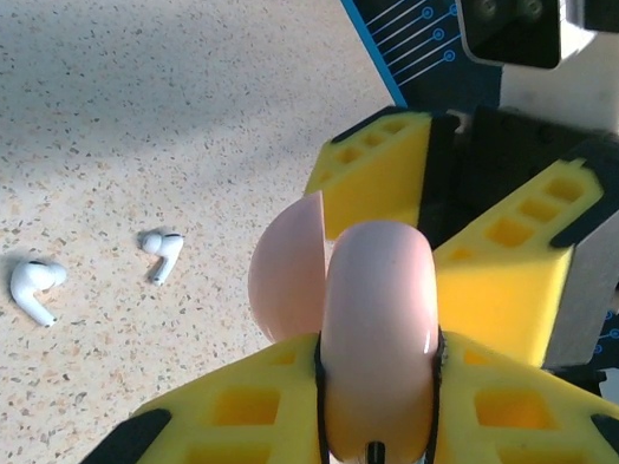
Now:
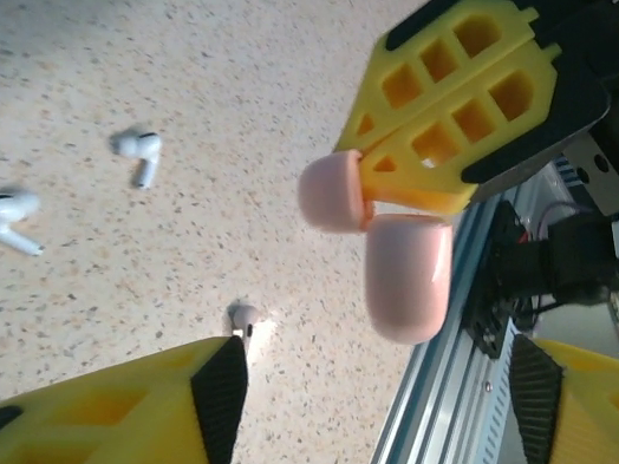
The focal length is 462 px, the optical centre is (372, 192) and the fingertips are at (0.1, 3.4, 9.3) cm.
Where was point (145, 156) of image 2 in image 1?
[166, 254]
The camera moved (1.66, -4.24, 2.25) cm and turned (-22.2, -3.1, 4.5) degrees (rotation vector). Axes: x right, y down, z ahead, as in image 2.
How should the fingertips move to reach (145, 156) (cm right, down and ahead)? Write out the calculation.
Same point in image 1: (166, 254)
Lens distortion: small
Corrected for the turn = (166, 254) rotated by (22.2, 3.1, -4.5) degrees = (191, 88)
Shift in y = 88 − 156 = -68 px
Pixels from centre = 88 − 192 = -104 px
Depth = (focal length × move down − pixels from centre × move ahead) / shift = (462 × (-4.24) − (-104) × 2.25) / (-68) = (-1958.88 − (-234)) / (-68) = -1724.88 / (-68) = 25.4 cm
Right of the camera = (x − centre x) × depth / focal length = (145 − 372) × 25.4 / 462 = -12.5 cm
Down from the camera = (y − centre y) × depth / focal length = (156 − 192) × 25.4 / 462 = -2.0 cm
Offset = (right, down, depth) − fingertips = (-12.5, -2.0, 25.4) − (0.1, 3.4, 9.3) = (-12.6, -5.4, 16.1) cm
Between the fingers? no
